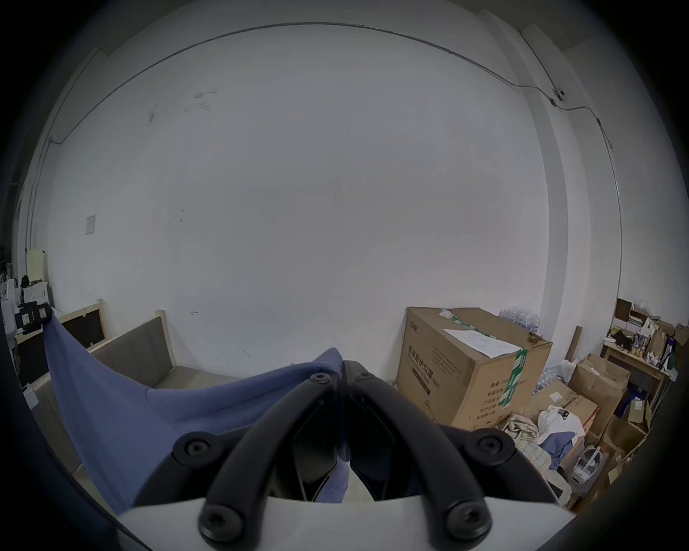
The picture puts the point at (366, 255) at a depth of 42.3 inches.
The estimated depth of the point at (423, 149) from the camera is 39.4 inches.
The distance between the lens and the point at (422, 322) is 35.1 inches.
